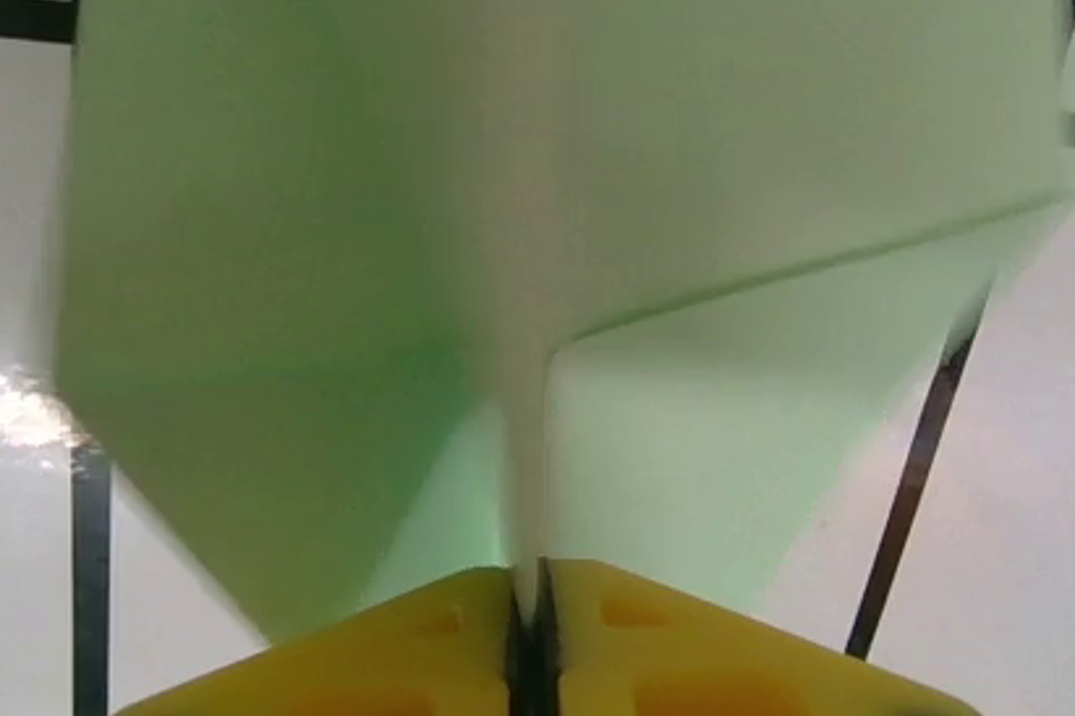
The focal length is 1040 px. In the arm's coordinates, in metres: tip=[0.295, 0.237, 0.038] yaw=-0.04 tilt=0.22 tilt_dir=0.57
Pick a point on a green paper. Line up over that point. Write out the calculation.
Green paper: pixel (571, 27)
Going straight down, the gripper lands at: (488, 466)
Offset right in the image ~ 0.010 m
Offset up in the image ~ 0.048 m
Image right, in the arm's axes = (cos(yaw), sin(yaw)) = (cos(-0.04), sin(-0.04)) = (0.999, -0.040)
Image up, in the arm's axes = (-sin(yaw), cos(yaw)) = (0.040, 0.999)
Move = offset right * image right + offset up * image up = 0.010 * (0.999, -0.040) + 0.048 * (0.040, 0.999) = (0.012, 0.048) m
Target = tip + move = (0.295, 0.237) + (0.012, 0.048) = (0.307, 0.285) m
Length of the move = sqrt(0.012**2 + 0.048**2) = 0.049 m
Already lined up (within 0.02 m)? 0.049 >= 0.02, so no
